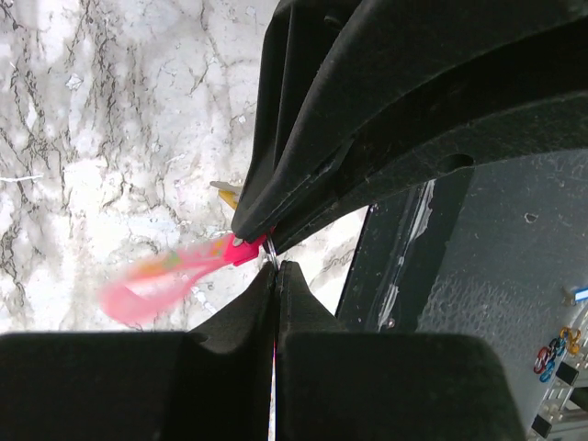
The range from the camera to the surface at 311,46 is 11 cm.
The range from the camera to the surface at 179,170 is 30 cm.
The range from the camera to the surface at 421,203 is 40 cm.
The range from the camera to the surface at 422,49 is 6 cm.
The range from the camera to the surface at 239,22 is 28 cm.
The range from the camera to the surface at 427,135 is 8 cm.
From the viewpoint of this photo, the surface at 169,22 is 26 cm away.
